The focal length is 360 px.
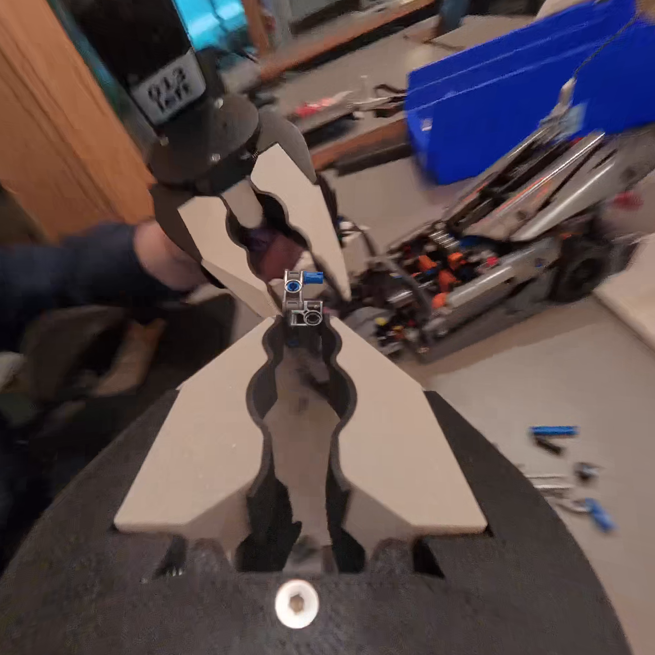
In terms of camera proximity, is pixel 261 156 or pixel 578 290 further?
pixel 578 290

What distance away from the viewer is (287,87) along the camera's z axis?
1.46m

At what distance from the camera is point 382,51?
1337 millimetres

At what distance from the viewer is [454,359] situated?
0.955ft

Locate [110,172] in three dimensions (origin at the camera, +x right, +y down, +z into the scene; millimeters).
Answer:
(-377, -264, 621)

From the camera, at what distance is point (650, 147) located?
0.26 metres

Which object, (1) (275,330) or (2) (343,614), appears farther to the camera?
(1) (275,330)

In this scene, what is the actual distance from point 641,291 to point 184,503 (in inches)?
13.39

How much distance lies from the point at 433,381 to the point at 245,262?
0.17m

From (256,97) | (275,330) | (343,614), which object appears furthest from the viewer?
(256,97)

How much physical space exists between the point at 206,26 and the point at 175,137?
6.30 metres

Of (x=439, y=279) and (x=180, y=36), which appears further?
(x=439, y=279)

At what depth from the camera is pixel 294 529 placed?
0.22 m

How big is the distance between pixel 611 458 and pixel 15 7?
846 mm

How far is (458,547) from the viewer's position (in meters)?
0.06

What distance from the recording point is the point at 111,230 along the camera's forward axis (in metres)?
0.37

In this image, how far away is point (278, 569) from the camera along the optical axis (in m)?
0.21

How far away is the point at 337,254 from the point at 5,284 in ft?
1.28

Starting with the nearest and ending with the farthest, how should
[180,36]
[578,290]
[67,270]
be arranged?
[180,36], [578,290], [67,270]

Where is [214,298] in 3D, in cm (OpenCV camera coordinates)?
(-14.2, -3.4, 44.4)

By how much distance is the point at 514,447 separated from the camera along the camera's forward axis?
0.23 meters

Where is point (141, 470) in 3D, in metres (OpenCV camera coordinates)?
(-0.037, 0.029, 0.068)
